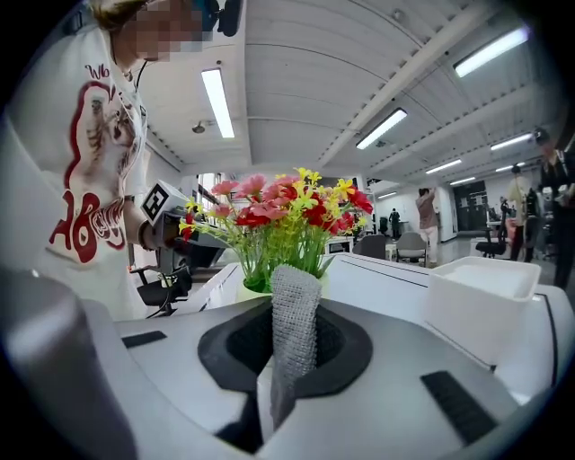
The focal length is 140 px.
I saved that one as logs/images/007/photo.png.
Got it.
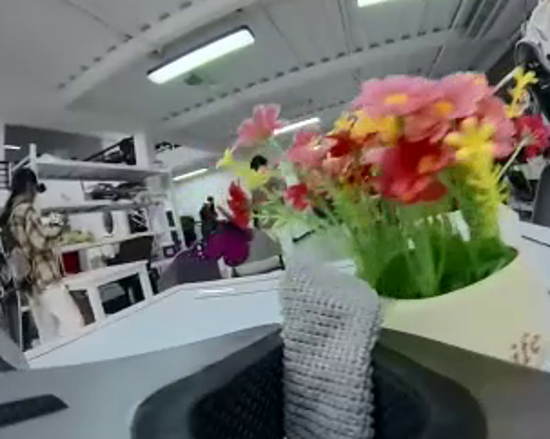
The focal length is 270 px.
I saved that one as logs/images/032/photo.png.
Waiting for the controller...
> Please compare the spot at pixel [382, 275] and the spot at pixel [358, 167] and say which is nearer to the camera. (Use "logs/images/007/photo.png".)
spot at pixel [382, 275]
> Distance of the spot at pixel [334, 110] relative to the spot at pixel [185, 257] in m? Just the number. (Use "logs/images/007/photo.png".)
2.87
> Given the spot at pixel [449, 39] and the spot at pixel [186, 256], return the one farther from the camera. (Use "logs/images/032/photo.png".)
spot at pixel [449, 39]
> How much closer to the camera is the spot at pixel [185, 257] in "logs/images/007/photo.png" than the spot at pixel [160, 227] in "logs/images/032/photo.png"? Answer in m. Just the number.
3.95
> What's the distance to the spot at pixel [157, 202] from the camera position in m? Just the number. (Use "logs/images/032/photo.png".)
3.81
